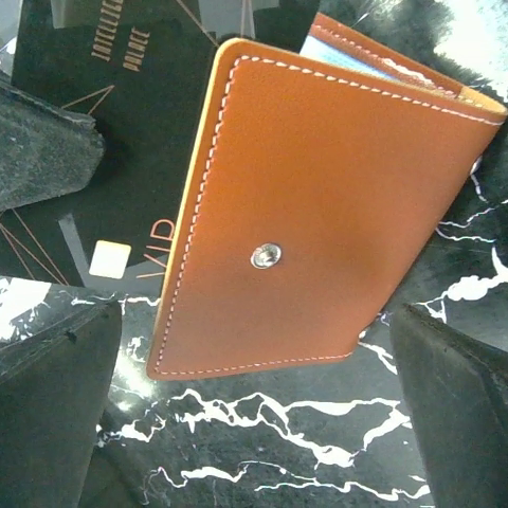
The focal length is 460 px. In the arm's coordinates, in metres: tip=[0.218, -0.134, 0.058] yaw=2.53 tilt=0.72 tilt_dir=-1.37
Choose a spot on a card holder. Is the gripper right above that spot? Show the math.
Card holder: pixel (339, 148)
Where the gripper would land: (253, 312)
Error right in the picture ~ 0.028 m
Error up in the picture ~ 0.056 m
Picture right, in the arm's axes = (cos(yaw), sin(yaw)) = (cos(2.53), sin(2.53)) = (-0.819, 0.574)
Picture up, in the arm's axes = (-sin(yaw), cos(yaw)) = (-0.574, -0.819)
Move = error right * picture right + error up * picture up = 0.028 * (-0.819, 0.574) + 0.056 * (-0.574, -0.819) = (-0.055, -0.030) m
Target = tip + move = (0.218, -0.134) + (-0.055, -0.030) = (0.163, -0.164) m
Distance to move = sqrt((-0.055)**2 + (-0.030)**2) = 0.063 m
Lined up (within 0.02 m)? 0.063 >= 0.02, so no
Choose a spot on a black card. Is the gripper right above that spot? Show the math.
Black card: pixel (114, 55)
Where the gripper would land: (253, 312)
Error right in the picture ~ -0.006 m
Error up in the picture ~ 0.076 m
Picture right, in the arm's axes = (cos(yaw), sin(yaw)) = (cos(2.53), sin(2.53)) = (-0.819, 0.574)
Picture up, in the arm's axes = (-sin(yaw), cos(yaw)) = (-0.574, -0.819)
Move = error right * picture right + error up * picture up = -0.006 * (-0.819, 0.574) + 0.076 * (-0.574, -0.819) = (-0.039, -0.066) m
Target = tip + move = (0.218, -0.134) + (-0.039, -0.066) = (0.179, -0.200) m
Distance to move = sqrt((-0.039)**2 + (-0.066)**2) = 0.077 m
Lined up (within 0.02 m)? 0.077 >= 0.02, so no
